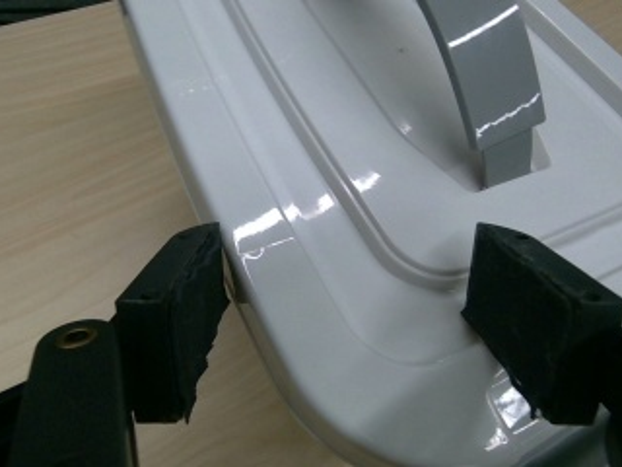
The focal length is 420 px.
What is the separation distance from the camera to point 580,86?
0.191m

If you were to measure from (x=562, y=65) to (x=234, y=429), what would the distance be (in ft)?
0.761

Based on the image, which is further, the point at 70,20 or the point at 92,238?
the point at 70,20

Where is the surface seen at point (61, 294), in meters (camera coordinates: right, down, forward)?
(-0.130, 0.032, 0.218)

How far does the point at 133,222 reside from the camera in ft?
0.809

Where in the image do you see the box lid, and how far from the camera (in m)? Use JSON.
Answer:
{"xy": [308, 263], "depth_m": 0.103}

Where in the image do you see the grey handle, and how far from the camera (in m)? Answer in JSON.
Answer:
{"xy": [492, 88], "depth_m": 0.122}

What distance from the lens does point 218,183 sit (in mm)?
113

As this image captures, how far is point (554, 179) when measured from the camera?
154mm

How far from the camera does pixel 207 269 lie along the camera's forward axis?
0.085m

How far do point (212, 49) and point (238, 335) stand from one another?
5.45 inches

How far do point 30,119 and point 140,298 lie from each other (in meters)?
0.273

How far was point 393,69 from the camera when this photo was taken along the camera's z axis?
0.175 m

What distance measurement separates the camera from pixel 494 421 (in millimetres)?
88

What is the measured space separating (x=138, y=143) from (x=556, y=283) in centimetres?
26.8

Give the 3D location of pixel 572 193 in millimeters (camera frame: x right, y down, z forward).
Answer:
(93, -14, 150)

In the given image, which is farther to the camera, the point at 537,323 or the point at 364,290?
the point at 364,290

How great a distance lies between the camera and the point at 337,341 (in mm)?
93

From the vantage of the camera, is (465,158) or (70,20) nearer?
(465,158)
